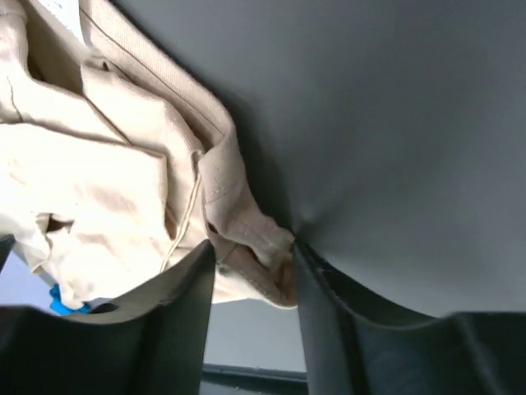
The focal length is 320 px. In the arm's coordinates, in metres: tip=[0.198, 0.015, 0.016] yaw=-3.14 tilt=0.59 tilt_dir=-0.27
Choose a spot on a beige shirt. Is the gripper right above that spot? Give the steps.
Beige shirt: pixel (123, 168)
Going straight down, the gripper lands at: (254, 243)
Error right in the picture ≈ -0.081 m
Error up in the picture ≈ 0.012 m
Picture right, in the arm's axes = (cos(yaw), sin(yaw)) = (cos(-3.14), sin(-3.14)) = (-1.000, -0.002)
Picture up, in the arm's axes = (-sin(yaw), cos(yaw)) = (0.002, -1.000)
Move = error right · picture right + error up · picture up = -0.081 · (-1.000, -0.002) + 0.012 · (0.002, -1.000) = (0.081, -0.012) m
Goal = tip + move = (0.198, 0.015) + (0.081, -0.012) = (0.279, 0.003) m
Length of the move = √(0.081² + (-0.012)²) = 0.082 m
Lined up (within 0.02 m)? 0.082 ≥ 0.02, so no
